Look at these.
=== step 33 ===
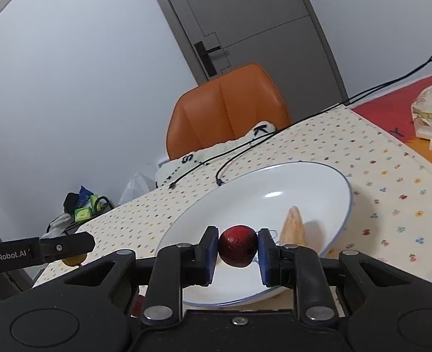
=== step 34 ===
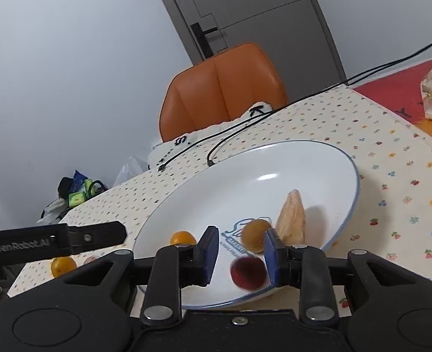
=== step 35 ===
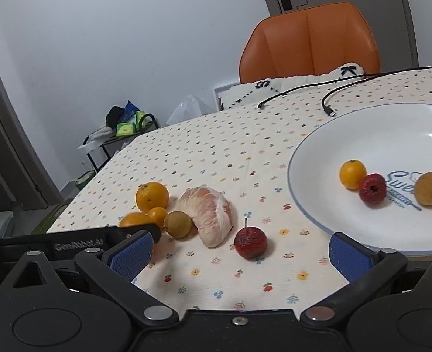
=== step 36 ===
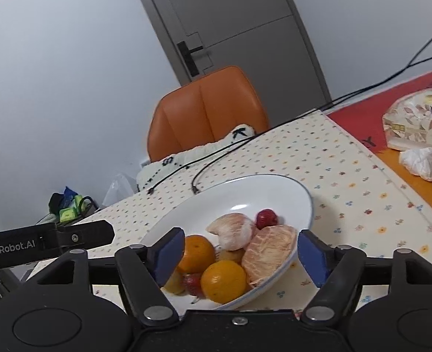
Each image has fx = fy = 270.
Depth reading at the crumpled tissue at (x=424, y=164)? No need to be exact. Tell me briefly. Around 23 cm.
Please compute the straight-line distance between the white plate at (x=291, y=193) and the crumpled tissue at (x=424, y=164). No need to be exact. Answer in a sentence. I get 15 cm.
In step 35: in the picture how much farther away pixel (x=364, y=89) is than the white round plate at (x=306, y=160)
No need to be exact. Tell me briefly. Roughly 18 cm.
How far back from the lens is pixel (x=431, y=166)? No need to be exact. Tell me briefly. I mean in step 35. Depth: 20 cm.
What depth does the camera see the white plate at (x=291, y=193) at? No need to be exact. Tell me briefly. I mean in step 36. Depth: 28 cm.
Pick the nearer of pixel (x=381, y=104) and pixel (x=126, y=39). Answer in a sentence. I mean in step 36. Pixel (x=381, y=104) is the nearer one.
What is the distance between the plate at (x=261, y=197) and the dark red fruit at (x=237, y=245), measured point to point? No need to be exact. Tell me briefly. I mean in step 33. Looks like 21 cm.
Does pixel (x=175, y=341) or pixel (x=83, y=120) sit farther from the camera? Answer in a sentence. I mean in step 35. Pixel (x=83, y=120) is further.
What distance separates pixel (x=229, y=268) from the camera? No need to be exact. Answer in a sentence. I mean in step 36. The camera is 22 cm from pixel (x=229, y=268).
